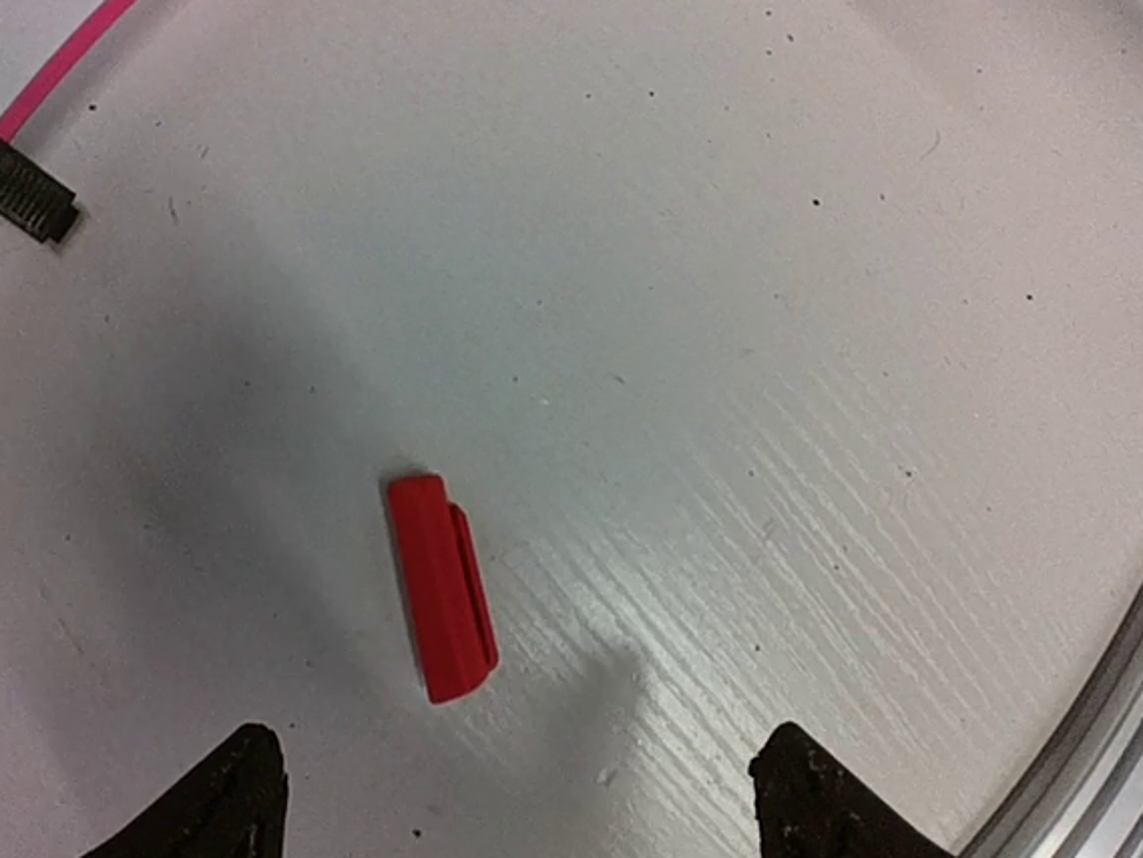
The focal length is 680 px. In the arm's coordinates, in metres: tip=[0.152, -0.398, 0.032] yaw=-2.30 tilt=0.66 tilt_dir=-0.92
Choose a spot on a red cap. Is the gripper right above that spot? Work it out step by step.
Red cap: pixel (440, 587)
Spot straight below the gripper: (504, 711)
Error right in the picture ≈ -0.013 m
Error up in the picture ≈ 0.026 m
Picture right, in the arm's axes = (cos(yaw), sin(yaw)) = (cos(-2.30), sin(-2.30)) = (-0.666, -0.746)
Picture up, in the arm's axes = (-sin(yaw), cos(yaw)) = (0.746, -0.666)
Move = error right × picture right + error up × picture up = -0.013 × (-0.666, -0.746) + 0.026 × (0.746, -0.666) = (0.028, -0.008) m
New position = tip + move = (0.152, -0.398) + (0.028, -0.008) = (0.180, -0.406) m
Distance to move = √(0.028² + (-0.008)²) = 0.029 m
Lined up (within 0.02 m)? 0.029 ≥ 0.02, so no
